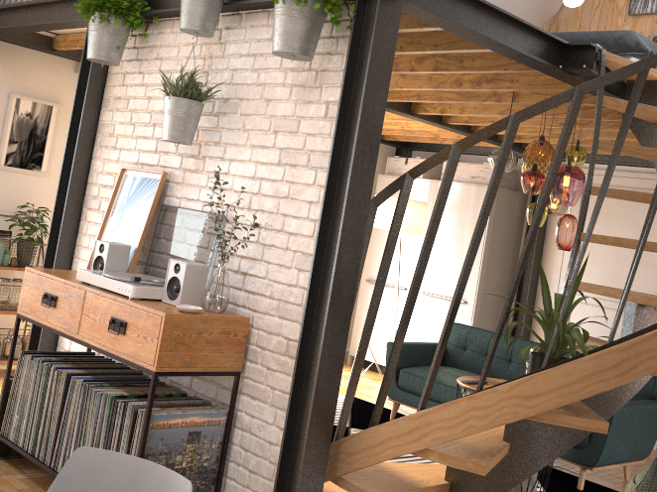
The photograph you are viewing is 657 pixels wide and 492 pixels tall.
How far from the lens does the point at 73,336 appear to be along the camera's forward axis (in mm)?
4029

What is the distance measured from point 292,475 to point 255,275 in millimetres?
864

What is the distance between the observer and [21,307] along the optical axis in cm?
442

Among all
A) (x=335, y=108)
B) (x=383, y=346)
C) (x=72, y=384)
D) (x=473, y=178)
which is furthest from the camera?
(x=383, y=346)

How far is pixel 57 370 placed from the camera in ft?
13.6

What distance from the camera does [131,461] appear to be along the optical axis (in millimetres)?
1919

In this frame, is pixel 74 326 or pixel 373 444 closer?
pixel 373 444

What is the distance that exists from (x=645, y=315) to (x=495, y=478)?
35.7 inches

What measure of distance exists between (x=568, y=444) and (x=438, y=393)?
2910 mm

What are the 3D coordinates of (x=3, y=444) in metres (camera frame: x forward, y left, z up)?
(4.53, 1.60, -0.98)

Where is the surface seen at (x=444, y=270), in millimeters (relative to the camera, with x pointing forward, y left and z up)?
(8424, -1109, -231)

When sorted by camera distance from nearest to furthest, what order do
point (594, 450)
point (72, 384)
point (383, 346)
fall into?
point (72, 384)
point (594, 450)
point (383, 346)

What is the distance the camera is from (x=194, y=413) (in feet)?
12.2

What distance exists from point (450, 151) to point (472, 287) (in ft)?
16.1

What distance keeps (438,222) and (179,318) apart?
1.10m

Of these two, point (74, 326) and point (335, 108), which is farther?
point (74, 326)

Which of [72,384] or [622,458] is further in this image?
[622,458]

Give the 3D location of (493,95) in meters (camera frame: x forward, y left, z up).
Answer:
(5.72, -1.09, 0.99)

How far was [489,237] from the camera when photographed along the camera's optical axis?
8.14m

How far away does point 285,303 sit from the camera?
12.2 feet

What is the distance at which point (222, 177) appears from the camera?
4.13m

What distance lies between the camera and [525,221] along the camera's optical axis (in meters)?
8.49

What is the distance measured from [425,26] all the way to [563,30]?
4826 mm
